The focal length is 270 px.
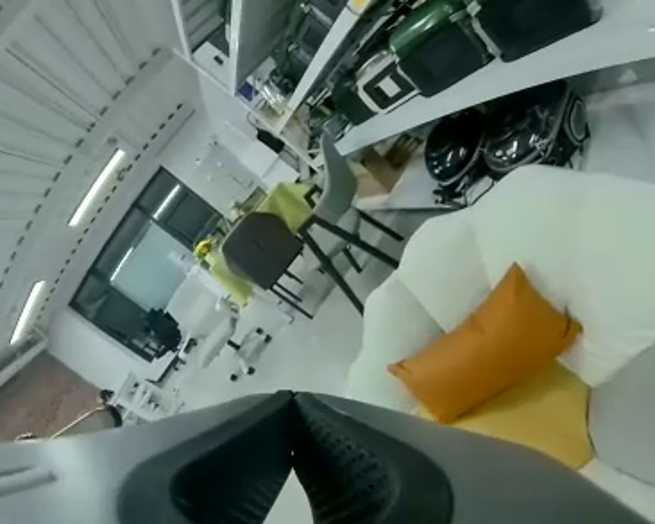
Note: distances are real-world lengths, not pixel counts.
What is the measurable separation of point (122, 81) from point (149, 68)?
1.206 ft

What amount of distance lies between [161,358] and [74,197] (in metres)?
3.147

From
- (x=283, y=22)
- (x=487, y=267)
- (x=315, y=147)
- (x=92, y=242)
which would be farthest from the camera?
(x=92, y=242)

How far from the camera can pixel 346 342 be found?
141.9 centimetres

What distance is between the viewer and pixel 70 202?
2.576 metres

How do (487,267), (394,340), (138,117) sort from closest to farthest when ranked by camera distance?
(487,267) < (394,340) < (138,117)

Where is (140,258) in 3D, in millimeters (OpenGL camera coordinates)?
(-3423, 56, -4283)

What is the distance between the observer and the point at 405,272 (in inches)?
27.78

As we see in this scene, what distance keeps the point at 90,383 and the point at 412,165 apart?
6683 millimetres

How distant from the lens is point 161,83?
9.330 feet

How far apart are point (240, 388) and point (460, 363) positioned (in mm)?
1940

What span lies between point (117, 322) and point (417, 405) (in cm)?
572.6

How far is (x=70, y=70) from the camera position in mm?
1399

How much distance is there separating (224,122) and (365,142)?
4029 millimetres

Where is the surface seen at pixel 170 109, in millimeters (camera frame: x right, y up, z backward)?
(-2524, 2527, -3644)

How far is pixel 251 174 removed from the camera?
14.313 feet

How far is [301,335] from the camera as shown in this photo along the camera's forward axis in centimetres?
183.0

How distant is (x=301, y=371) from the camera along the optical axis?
1.548 meters

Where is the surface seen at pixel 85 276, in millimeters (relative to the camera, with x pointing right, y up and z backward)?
(-4497, -293, -3897)

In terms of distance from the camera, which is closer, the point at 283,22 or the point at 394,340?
the point at 394,340

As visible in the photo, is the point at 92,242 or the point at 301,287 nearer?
the point at 301,287

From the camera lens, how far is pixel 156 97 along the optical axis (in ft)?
9.826
